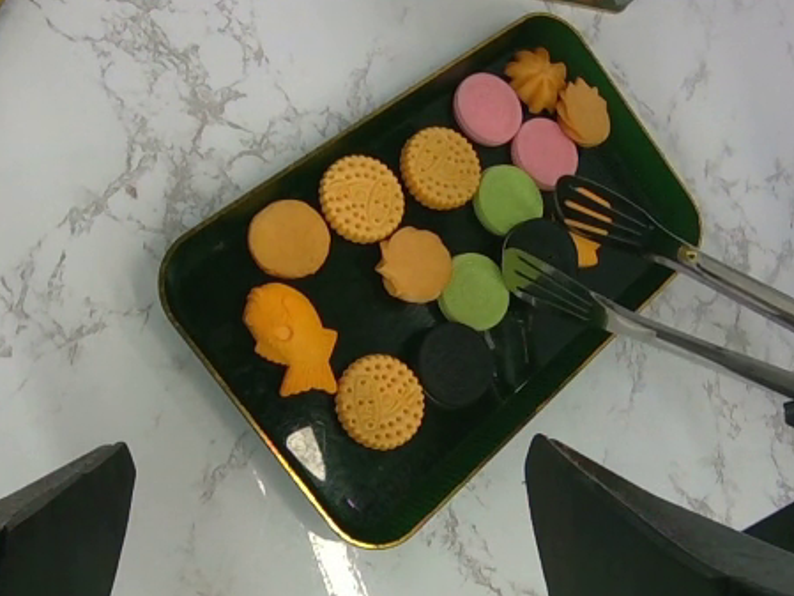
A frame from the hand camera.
Is the statement 'the cookies is to the right of the gripper, as the camera sees it' true or false?
true

To push the cookies toward the gripper, which side of it should your hand go on, left or right, as seen from the camera?
right

